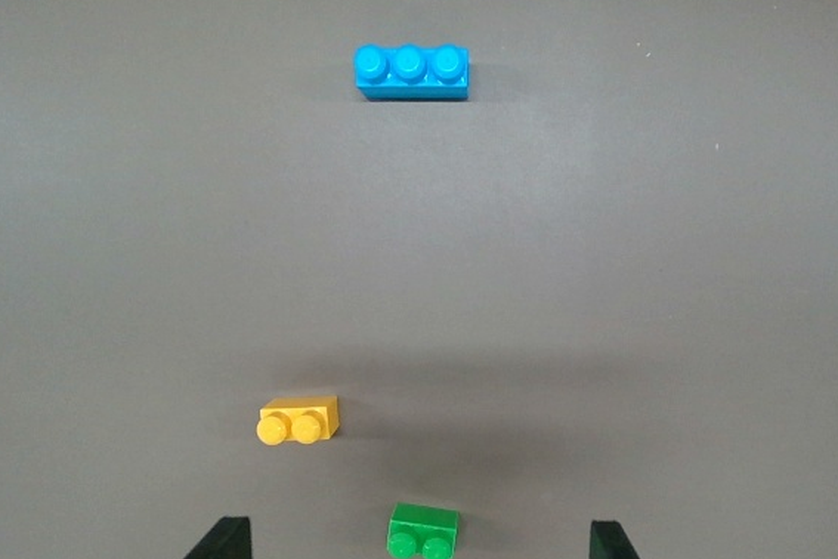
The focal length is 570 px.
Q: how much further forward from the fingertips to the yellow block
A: around 0.334 m
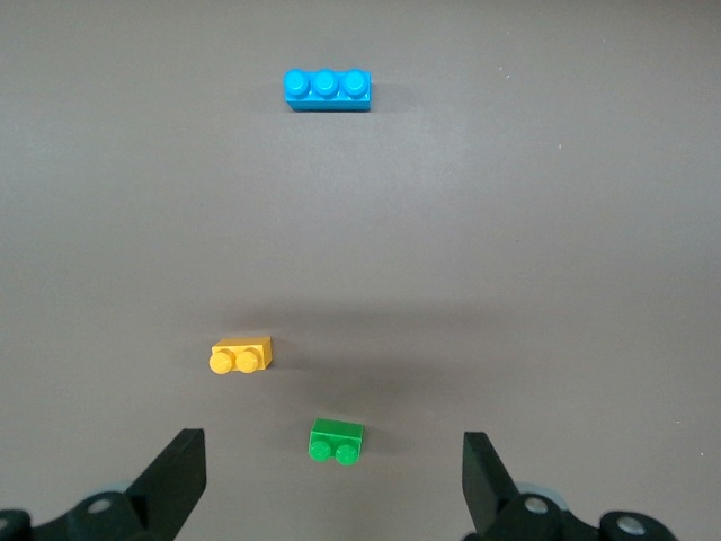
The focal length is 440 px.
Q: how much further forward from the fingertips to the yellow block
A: around 0.334 m
